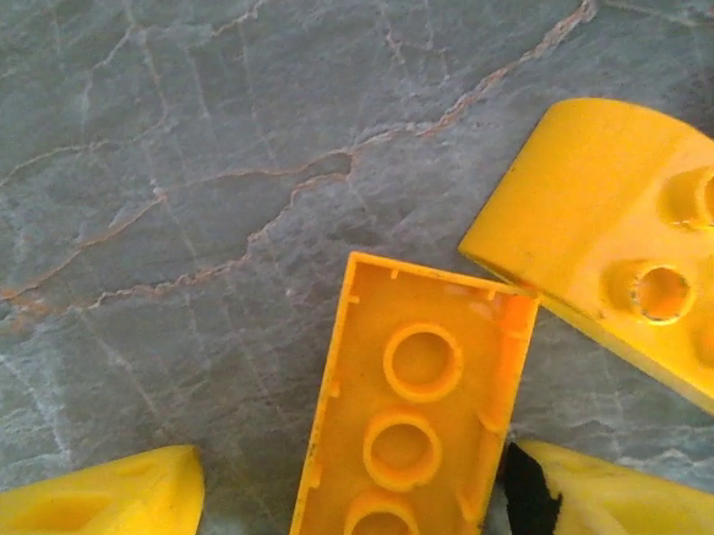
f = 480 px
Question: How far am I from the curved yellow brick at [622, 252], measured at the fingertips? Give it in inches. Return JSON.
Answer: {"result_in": 2.4}

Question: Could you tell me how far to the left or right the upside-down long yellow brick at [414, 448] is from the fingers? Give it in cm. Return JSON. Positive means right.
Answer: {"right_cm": 1.2}

